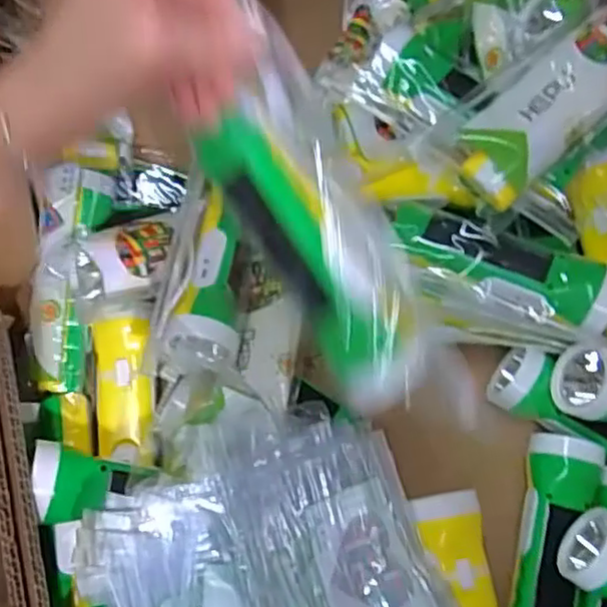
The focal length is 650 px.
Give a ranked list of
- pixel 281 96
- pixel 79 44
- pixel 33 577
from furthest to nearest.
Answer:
pixel 33 577 > pixel 281 96 > pixel 79 44

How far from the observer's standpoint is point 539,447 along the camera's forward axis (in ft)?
1.570

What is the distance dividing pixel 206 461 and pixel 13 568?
12.4 centimetres

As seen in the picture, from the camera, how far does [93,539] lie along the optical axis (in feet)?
1.168

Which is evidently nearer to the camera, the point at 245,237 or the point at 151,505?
the point at 151,505

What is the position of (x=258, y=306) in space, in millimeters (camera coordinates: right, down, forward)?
(-33, 3, 467)

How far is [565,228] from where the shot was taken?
47.1cm

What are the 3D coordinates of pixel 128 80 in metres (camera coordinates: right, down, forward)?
(-0.075, -0.094, 0.281)

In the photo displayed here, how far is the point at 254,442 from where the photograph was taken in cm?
40.2

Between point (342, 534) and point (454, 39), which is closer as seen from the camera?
point (342, 534)

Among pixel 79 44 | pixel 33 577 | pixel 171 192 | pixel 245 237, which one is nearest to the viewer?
pixel 79 44

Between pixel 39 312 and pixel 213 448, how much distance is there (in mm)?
173

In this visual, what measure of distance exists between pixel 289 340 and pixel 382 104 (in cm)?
18.6

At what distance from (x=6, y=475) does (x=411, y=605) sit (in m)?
0.270

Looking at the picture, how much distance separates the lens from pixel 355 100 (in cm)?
49.0

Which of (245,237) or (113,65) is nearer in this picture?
(113,65)

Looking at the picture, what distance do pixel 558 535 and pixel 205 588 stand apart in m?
0.252

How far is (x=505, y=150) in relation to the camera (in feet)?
1.409

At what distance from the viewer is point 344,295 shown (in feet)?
1.128

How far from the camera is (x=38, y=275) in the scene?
0.459 meters

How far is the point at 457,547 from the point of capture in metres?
0.445

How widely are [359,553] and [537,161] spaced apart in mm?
282

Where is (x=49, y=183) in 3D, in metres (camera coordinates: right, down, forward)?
(-0.189, -0.088, 0.481)
